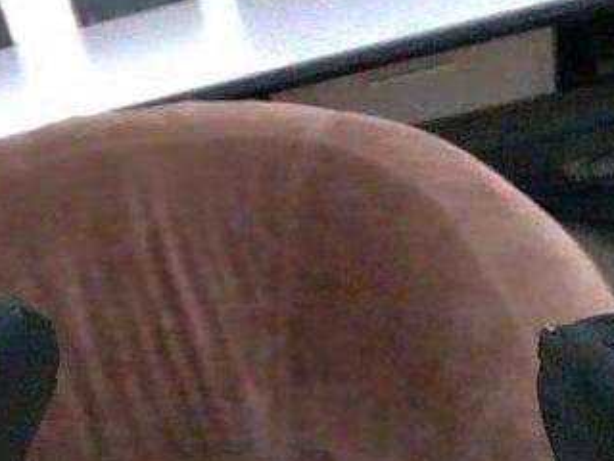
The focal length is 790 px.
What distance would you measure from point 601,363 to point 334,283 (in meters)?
0.568

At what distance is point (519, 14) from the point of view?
85.1 centimetres

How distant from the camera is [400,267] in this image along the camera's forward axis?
0.620 m

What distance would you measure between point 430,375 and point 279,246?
0.584 feet

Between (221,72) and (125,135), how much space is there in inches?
6.64

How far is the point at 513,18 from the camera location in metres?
0.851

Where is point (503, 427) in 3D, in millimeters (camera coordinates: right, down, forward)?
(134, 135, 542)

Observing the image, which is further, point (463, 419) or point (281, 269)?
point (281, 269)

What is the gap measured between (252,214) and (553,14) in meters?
0.399

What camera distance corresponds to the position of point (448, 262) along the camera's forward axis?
0.596 meters

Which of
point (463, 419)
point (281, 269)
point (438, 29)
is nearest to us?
point (463, 419)

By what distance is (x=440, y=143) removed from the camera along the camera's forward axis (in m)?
0.691

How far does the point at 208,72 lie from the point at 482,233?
42.2 centimetres

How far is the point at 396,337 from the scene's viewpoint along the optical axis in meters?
0.615

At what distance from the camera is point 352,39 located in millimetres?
881

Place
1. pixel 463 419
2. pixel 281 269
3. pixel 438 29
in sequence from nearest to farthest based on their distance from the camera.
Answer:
pixel 463 419 < pixel 281 269 < pixel 438 29

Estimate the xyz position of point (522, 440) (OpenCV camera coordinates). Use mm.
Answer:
(145, 142, 534)

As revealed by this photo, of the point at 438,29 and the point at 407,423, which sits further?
the point at 438,29

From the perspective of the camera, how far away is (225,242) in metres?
0.703

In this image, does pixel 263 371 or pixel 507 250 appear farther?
pixel 263 371

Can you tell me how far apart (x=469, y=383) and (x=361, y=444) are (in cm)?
13.7

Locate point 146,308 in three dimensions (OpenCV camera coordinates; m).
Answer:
(-0.147, 0.072, 0.712)

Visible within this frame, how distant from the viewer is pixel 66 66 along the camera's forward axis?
112.3 centimetres
